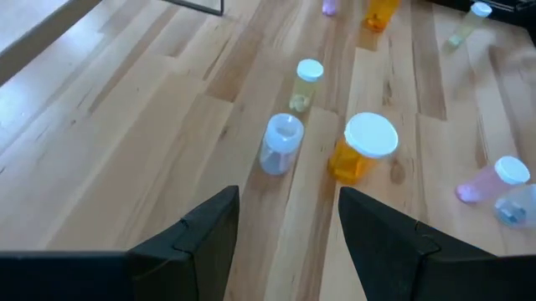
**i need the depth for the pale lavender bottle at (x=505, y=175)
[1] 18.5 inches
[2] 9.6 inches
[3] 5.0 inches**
2

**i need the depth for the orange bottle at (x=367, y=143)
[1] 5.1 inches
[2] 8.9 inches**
2

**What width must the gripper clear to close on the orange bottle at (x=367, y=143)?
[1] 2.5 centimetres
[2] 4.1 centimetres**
2

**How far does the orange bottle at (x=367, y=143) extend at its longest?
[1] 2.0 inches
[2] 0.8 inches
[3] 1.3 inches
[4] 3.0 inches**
4

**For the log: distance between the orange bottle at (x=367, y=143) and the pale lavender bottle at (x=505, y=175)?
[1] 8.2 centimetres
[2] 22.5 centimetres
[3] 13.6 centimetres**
3

